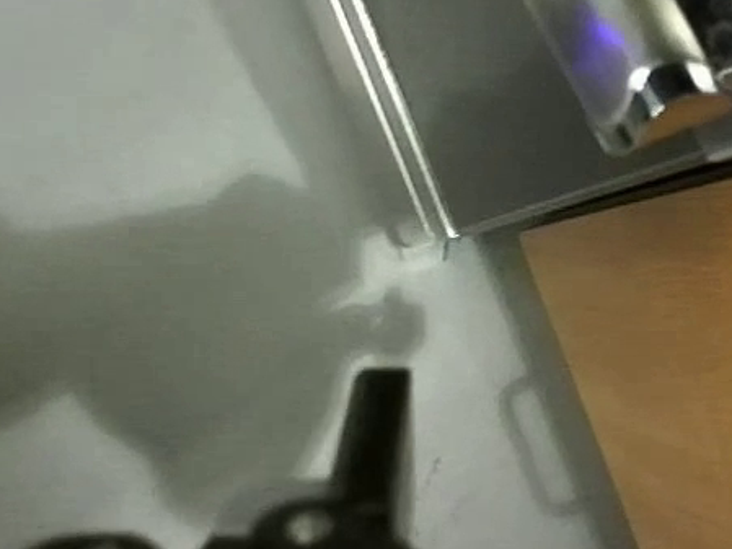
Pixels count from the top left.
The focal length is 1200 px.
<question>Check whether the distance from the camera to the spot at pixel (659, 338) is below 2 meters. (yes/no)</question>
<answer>Yes</answer>
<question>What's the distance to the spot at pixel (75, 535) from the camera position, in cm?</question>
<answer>102 centimeters</answer>
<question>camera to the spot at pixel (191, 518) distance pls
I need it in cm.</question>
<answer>102 centimeters</answer>
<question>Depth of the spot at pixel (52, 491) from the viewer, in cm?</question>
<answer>101 centimeters</answer>
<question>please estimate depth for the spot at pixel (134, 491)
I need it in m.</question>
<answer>1.02 meters</answer>
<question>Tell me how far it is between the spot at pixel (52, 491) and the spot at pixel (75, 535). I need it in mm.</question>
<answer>41 millimeters</answer>
